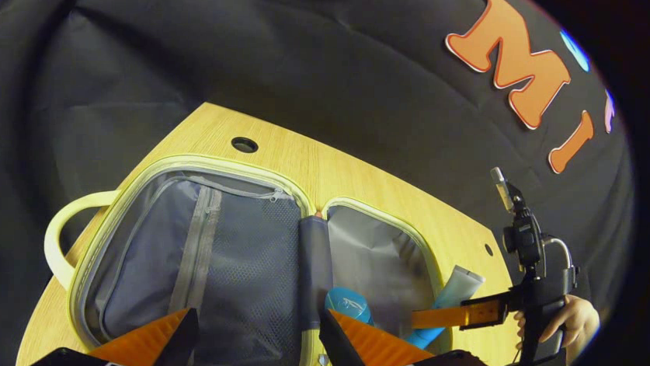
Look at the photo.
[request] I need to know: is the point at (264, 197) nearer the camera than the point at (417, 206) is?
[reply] Yes
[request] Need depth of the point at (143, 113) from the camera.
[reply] ~49.4 cm
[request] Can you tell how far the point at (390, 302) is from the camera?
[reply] ~34.2 cm
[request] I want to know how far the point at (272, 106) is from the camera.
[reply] ~56.8 cm
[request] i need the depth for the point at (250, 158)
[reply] ~48.2 cm
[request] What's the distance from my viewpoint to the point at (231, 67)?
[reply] ~47.8 cm
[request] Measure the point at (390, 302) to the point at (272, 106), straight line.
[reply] ~52.6 cm
